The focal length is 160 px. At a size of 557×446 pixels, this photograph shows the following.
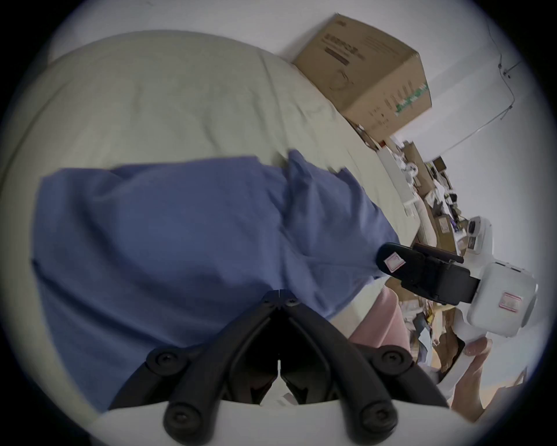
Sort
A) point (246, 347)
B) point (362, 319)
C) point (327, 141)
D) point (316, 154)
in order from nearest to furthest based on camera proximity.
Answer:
point (246, 347) < point (362, 319) < point (316, 154) < point (327, 141)

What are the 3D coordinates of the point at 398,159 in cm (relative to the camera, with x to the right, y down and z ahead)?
(55.4, -29.6, 59.9)

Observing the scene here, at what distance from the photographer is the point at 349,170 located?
0.335 meters

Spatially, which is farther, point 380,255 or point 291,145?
point 291,145

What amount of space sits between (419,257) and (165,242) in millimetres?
225

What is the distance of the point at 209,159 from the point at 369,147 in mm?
684

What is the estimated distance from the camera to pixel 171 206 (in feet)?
0.361

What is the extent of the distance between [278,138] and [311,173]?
0.301 feet

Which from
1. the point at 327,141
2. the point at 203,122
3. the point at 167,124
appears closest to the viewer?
the point at 167,124

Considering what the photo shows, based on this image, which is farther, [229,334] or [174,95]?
[174,95]

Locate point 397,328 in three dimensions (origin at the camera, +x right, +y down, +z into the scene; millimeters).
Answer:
(208, 183, 201)

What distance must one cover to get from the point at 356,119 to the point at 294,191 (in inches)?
29.45

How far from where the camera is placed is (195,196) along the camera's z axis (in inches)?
4.84

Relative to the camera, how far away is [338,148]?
356 millimetres

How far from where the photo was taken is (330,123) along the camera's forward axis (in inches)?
16.11

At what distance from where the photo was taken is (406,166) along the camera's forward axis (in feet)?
2.055

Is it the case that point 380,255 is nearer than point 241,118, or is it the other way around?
point 380,255

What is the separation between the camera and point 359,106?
55.3 centimetres

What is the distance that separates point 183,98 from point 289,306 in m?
0.273

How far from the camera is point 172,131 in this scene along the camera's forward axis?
0.139 m

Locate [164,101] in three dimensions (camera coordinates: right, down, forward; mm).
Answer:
(-151, -162, 144)

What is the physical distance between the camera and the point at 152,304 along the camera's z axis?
8.2cm

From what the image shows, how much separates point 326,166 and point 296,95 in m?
0.283
